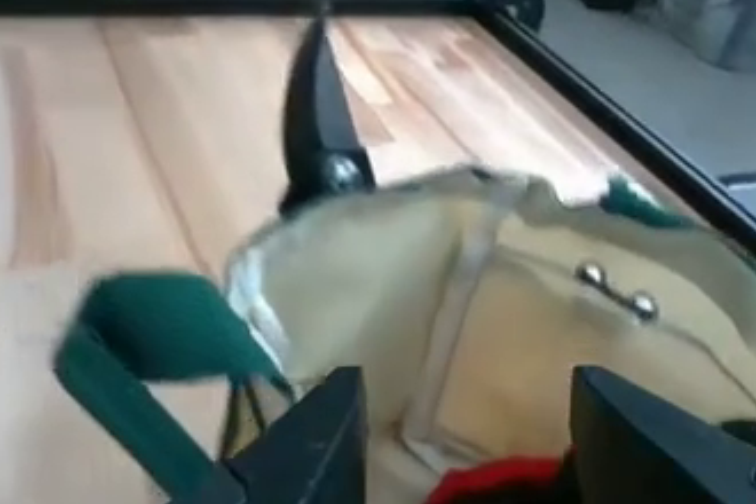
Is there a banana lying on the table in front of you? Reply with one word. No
Say the move that gets the fingers lined up with the point at pixel (500, 491). 1.3 centimeters to the right / 6.9 centimeters down
Measured only along the gripper's pointing direction, how far away from the fingertips is the point at pixel (500, 491)? 7.3 centimeters
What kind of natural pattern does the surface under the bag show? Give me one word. Woodgrain
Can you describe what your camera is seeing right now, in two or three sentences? I'm looking into an open cream-lined fabric bag with a green strap, resting on a pale wooden surface with a black edge. Two dark gripper fingers reach in from the bottom of the view, and something red is partly visible between them. A pointed black object with a shiny round fastener stands at the far rim of the bag.
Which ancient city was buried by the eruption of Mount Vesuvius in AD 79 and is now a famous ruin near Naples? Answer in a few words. Pompeii
